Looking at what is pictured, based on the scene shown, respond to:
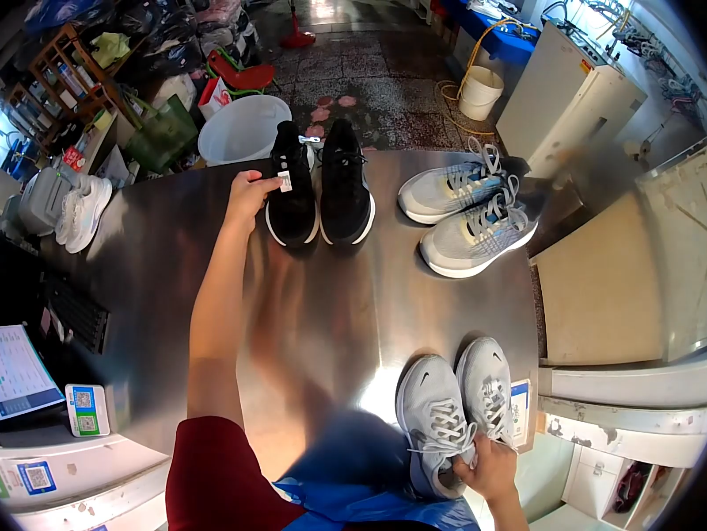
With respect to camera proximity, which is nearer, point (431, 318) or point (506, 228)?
point (506, 228)

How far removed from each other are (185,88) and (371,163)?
1313 mm

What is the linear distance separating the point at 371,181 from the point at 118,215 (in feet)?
4.73

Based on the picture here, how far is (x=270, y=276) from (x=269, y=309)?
0.07 meters

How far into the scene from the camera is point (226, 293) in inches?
13.95

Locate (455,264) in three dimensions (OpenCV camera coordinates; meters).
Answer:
(0.186, 0.000, 0.473)

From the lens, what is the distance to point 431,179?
49.9 cm

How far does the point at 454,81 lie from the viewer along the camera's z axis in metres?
2.06

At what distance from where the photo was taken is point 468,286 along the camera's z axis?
1716 mm

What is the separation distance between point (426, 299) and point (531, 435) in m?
1.38

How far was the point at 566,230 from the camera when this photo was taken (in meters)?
1.38

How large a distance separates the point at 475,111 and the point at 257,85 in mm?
1701

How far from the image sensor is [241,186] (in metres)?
0.40

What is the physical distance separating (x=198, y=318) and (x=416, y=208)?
41.5 cm

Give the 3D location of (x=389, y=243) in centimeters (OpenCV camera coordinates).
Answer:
(23.7, -14.1, 175.6)

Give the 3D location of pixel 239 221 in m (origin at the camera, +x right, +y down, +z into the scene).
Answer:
(-0.169, -0.065, 0.377)

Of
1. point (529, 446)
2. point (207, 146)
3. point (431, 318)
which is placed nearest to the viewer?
point (529, 446)

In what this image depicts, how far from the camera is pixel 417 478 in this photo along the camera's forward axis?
351mm

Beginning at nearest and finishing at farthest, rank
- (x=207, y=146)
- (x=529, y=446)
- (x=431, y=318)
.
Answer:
(x=529, y=446) < (x=207, y=146) < (x=431, y=318)

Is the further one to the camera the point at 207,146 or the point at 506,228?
the point at 207,146

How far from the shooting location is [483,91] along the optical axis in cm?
162.4

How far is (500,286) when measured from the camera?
1.64 meters

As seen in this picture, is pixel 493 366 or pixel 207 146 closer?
pixel 493 366
